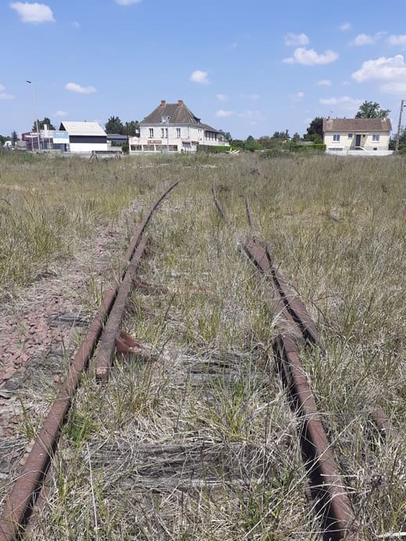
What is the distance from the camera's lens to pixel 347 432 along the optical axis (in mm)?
1761

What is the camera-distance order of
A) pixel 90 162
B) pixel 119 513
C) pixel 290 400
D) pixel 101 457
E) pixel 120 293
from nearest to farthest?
pixel 119 513 < pixel 101 457 < pixel 290 400 < pixel 120 293 < pixel 90 162

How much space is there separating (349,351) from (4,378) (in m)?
2.06

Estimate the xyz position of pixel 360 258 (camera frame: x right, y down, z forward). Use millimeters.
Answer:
(1554, -123, 3885)

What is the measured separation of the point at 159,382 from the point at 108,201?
6442 mm

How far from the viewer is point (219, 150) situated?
59.9m

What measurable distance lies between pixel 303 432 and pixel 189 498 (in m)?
0.59

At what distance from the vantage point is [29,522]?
1369 mm

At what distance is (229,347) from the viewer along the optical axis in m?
2.63

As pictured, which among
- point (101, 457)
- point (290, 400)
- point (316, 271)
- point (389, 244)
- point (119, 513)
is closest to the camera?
point (119, 513)

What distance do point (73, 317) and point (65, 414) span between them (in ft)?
4.44

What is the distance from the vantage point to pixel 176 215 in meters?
6.87

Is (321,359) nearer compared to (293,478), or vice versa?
(293,478)

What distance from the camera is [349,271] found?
380 centimetres

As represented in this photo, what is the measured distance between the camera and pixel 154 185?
11469mm

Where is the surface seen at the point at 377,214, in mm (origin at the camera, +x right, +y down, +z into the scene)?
(2921, -941, 6582)

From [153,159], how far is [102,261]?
67.1 feet

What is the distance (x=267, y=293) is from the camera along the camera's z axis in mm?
3191

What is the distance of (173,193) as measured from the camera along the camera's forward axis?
9922 millimetres

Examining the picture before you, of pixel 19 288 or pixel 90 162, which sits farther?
pixel 90 162

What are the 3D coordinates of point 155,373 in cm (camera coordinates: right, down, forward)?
(-28, 61, 231)

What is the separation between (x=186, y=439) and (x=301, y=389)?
0.62m

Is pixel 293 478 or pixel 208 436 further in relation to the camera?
pixel 208 436
